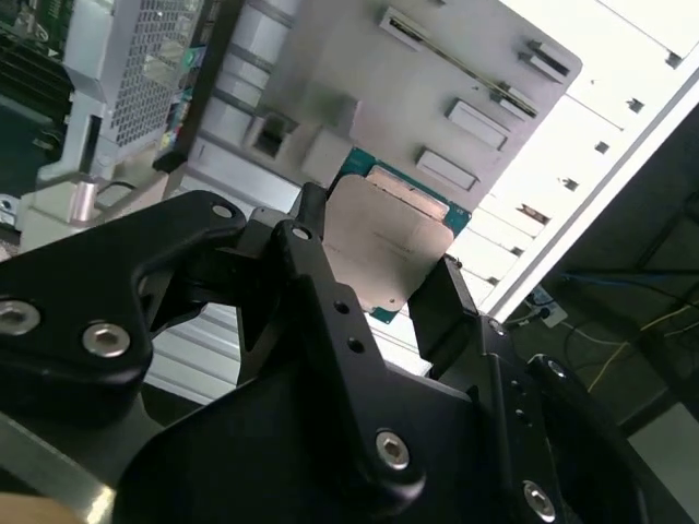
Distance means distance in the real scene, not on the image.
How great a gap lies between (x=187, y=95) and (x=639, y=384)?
71.74 inches

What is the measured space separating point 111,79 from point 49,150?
160 mm

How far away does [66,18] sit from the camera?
0.331 meters

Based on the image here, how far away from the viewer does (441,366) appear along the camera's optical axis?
12.7cm

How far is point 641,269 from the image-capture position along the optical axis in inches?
48.99

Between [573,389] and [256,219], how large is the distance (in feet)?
0.312

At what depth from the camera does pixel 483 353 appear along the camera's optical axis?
10.8 centimetres

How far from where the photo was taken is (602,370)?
1425 mm

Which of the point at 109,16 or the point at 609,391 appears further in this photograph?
the point at 609,391

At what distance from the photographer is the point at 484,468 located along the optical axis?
7.7cm

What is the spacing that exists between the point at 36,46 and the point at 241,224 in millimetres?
362

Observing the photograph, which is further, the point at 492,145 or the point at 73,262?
the point at 492,145

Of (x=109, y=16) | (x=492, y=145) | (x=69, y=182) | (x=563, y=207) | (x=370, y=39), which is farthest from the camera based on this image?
(x=563, y=207)

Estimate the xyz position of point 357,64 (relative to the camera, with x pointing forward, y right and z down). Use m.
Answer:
(0.352, 0.008, -0.158)

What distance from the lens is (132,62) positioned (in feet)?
0.776

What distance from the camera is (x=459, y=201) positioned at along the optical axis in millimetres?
404

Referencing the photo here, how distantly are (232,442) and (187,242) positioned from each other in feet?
0.149

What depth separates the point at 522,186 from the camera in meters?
0.401

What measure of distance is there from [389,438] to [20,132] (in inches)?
15.79

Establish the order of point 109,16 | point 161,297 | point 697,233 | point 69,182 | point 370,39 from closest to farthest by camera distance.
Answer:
point 161,297
point 109,16
point 69,182
point 370,39
point 697,233

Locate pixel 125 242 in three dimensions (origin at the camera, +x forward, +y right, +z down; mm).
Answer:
(82, -42, -3)

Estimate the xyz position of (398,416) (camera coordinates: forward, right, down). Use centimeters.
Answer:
(6.9, 0.8, 2.5)

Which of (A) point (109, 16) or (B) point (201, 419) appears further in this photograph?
(A) point (109, 16)
